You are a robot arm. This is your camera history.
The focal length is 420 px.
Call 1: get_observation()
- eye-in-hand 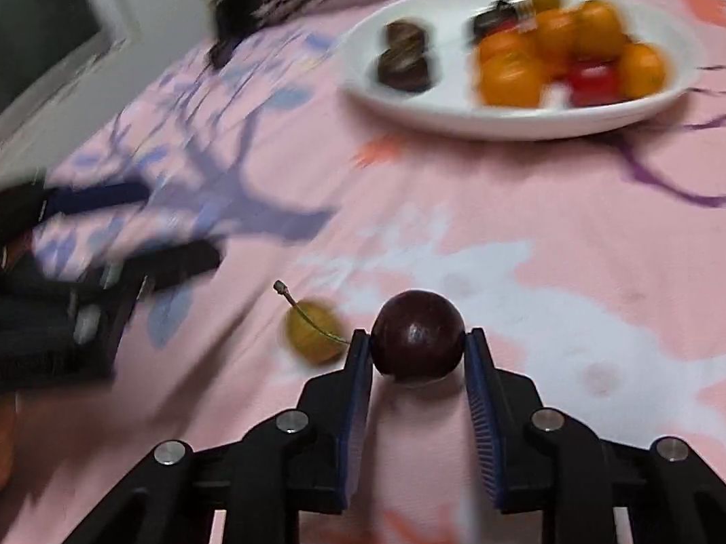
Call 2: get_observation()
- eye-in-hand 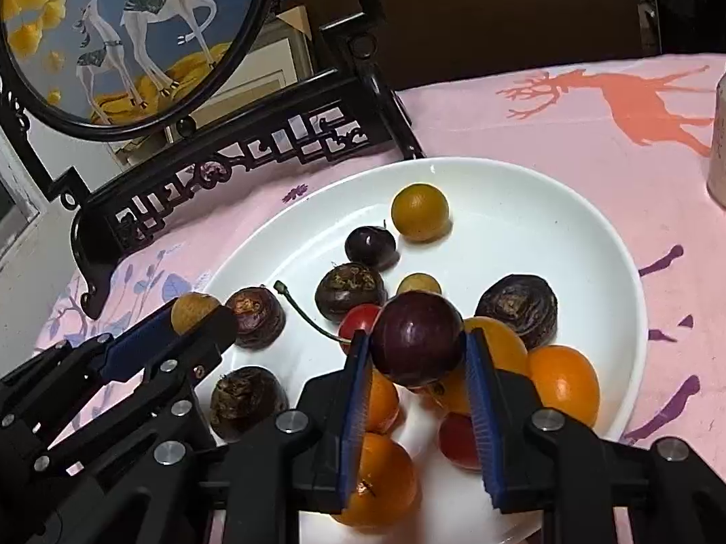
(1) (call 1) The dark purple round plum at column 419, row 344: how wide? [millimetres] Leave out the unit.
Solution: 28
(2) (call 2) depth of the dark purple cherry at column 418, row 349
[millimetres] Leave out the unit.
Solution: 113
